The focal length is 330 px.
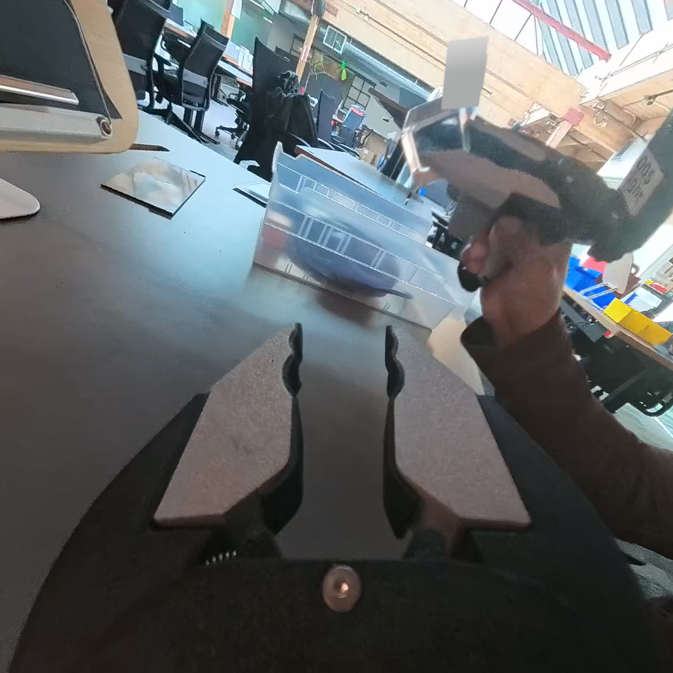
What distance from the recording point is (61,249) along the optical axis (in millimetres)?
268

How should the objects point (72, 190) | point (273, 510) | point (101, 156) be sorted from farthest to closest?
point (101, 156), point (72, 190), point (273, 510)

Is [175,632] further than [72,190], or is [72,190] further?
[72,190]

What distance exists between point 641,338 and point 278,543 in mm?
2388

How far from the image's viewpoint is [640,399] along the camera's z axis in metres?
2.103

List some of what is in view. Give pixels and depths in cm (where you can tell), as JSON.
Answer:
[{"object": "flat square plate", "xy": [153, 184], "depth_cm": 44.4}, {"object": "dark table", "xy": [78, 325], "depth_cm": 21.7}, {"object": "clear plastic tray", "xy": [352, 239]}]

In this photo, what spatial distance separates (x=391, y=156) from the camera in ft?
8.772

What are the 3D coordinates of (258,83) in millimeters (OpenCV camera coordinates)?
(-412, -1332, 1866)

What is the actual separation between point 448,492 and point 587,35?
7.518 meters

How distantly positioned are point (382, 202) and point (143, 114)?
20.66 inches

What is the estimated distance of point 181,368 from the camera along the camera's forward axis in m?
0.224

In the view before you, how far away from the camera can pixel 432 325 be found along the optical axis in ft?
1.560

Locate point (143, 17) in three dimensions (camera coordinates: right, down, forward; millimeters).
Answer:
(-1136, -1870, 2114)

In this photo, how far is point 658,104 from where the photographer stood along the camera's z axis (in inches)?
199.96

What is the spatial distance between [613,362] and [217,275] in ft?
7.920

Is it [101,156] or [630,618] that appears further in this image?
[101,156]

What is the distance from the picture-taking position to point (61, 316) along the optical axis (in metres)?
0.216

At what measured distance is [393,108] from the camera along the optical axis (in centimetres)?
237.4
